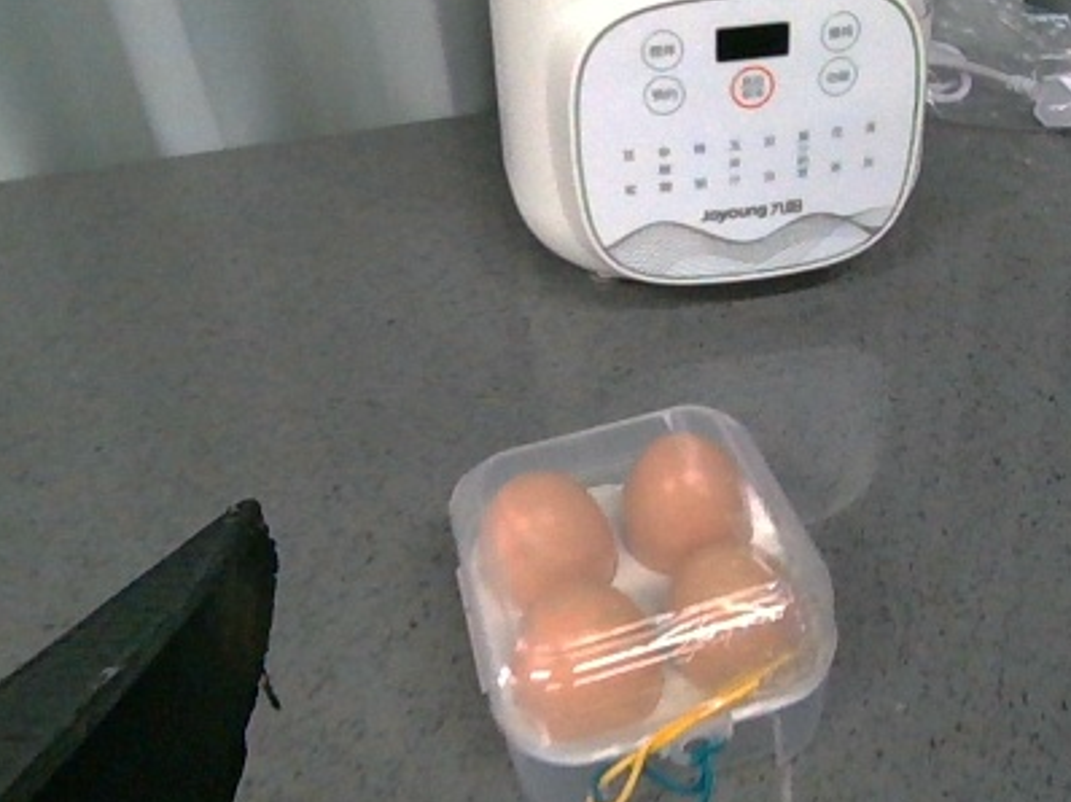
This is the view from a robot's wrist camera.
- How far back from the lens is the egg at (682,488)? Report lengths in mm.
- Approx. 328 millimetres
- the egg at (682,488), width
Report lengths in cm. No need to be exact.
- Approx. 4 centimetres
